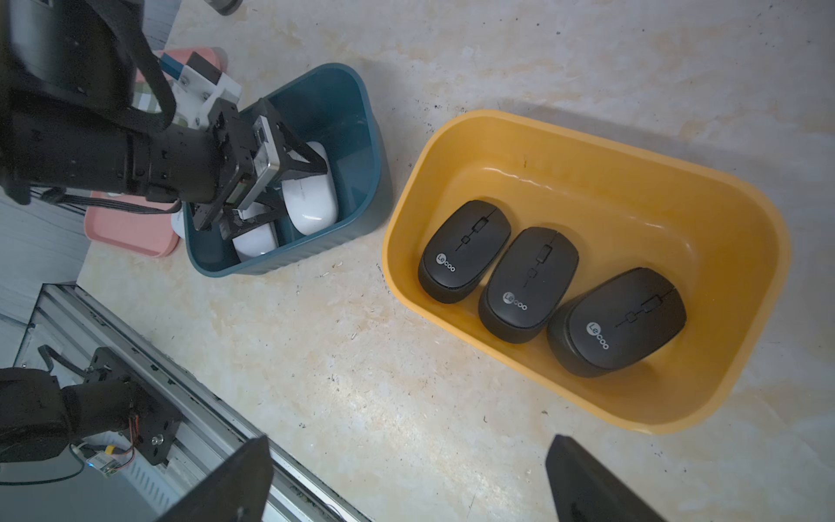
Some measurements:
offset fingertips→the yellow bin near (x=642, y=209), gripper frame, all three axes
Tell me briefly.
18.5 cm to the right, 2.5 cm up and 17.2 cm forward.
What is the Euclidean distance from the gripper fingertips to the blue bin near (x=323, y=104)? Tell me briefly.
That's about 33.6 cm.
